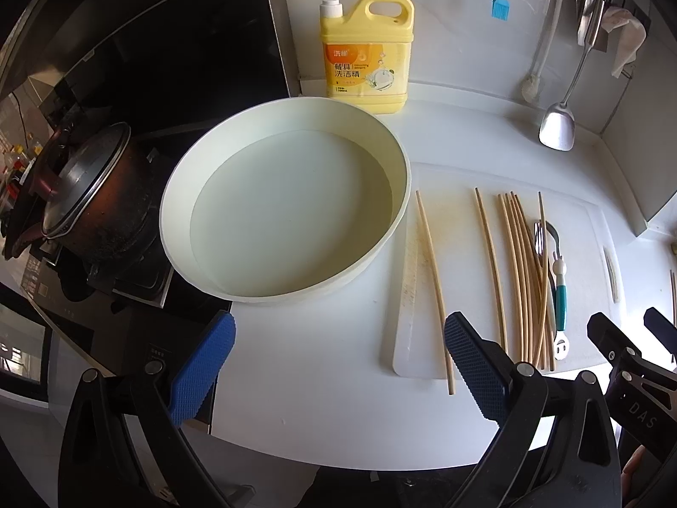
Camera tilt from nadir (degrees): 26
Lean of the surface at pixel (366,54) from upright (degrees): 0
